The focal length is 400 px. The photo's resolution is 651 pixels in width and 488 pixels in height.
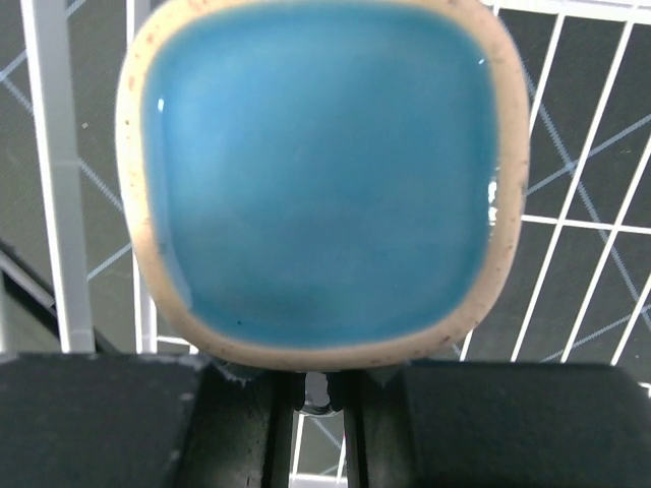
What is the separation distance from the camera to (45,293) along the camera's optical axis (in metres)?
0.244

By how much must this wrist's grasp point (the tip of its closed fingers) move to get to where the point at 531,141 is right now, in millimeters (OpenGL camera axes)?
(111, 72, -61)

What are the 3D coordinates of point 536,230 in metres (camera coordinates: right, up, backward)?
(0.120, 0.008, -0.227)

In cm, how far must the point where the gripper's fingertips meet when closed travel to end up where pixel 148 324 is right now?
15.2

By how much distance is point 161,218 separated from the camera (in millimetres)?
65

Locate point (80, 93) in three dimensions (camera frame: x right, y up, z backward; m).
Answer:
(-0.127, 0.078, -0.203)

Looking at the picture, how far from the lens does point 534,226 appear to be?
0.741 feet

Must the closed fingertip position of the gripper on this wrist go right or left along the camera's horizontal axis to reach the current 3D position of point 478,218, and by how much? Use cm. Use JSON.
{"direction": "right", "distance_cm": 2.6}

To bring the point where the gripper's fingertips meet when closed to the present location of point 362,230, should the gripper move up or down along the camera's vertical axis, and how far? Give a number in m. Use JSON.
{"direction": "up", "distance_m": 0.020}

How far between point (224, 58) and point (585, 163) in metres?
0.219

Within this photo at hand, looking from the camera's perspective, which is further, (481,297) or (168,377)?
(481,297)

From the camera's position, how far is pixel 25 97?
204mm

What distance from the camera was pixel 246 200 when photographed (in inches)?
2.48

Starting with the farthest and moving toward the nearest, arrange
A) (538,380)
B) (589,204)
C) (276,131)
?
(589,204) > (276,131) > (538,380)

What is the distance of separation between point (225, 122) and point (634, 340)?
0.295 m

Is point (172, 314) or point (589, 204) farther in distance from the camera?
point (589, 204)

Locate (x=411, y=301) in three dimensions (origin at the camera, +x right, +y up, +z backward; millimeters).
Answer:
(13, -9, -63)

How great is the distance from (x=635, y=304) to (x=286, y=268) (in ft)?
0.874

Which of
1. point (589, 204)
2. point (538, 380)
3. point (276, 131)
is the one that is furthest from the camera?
point (589, 204)

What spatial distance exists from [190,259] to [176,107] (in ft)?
0.080

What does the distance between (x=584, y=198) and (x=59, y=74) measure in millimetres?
287

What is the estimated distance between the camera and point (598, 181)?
21.7cm

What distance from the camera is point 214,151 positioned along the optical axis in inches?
2.45

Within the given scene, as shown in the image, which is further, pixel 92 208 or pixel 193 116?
pixel 92 208

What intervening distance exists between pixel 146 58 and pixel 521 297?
240 mm

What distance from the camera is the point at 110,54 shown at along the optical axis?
0.197 m

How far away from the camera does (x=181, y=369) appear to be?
0.034 meters
